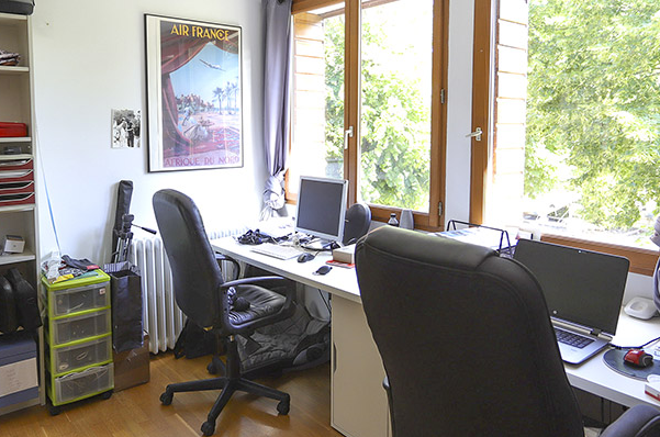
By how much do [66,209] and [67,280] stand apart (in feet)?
1.81

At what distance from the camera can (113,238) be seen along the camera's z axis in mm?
3198

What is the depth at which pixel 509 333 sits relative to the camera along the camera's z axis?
103 centimetres

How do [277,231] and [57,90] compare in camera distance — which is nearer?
[57,90]

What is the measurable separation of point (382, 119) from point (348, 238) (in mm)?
820

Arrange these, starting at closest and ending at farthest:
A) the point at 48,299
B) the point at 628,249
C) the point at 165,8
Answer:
the point at 628,249 < the point at 48,299 < the point at 165,8

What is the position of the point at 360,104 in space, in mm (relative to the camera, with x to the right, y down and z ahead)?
(202, -761, 3297)

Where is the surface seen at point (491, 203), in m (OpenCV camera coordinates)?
(0.84, -0.09, 2.68)

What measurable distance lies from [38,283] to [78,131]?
3.01ft

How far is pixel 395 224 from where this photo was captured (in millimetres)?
3062

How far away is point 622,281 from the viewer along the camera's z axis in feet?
5.93

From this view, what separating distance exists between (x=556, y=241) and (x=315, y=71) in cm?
208

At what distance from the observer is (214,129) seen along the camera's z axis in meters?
3.58

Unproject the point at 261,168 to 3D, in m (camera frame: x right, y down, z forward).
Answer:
(-0.53, -0.40, 3.91)

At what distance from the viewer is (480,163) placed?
2649 millimetres

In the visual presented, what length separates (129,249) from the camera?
3150 mm

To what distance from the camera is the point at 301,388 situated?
301 centimetres

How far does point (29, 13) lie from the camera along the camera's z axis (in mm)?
2450

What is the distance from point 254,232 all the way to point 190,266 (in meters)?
0.86

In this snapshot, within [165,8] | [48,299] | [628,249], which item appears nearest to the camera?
[628,249]

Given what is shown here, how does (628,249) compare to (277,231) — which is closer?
(628,249)

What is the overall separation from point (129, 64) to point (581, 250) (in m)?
2.77

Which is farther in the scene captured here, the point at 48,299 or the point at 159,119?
the point at 159,119
